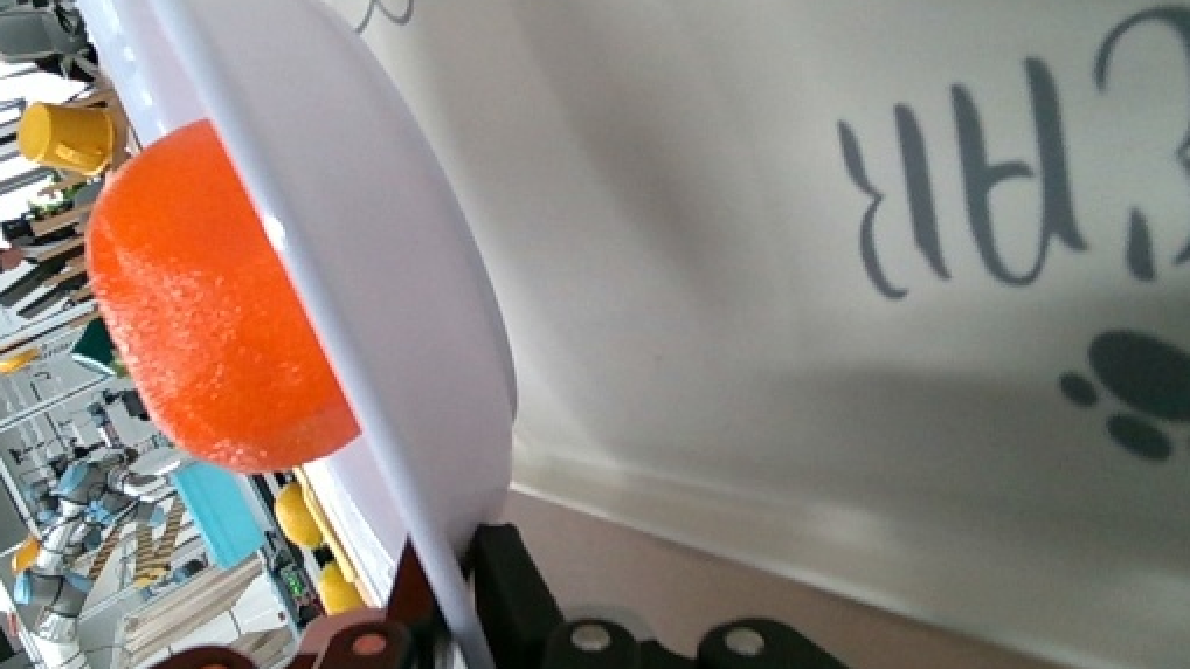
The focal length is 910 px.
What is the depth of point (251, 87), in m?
0.115
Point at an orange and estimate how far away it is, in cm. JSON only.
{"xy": [206, 319], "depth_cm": 15.1}
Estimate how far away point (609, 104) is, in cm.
19.2
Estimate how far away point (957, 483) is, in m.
0.151
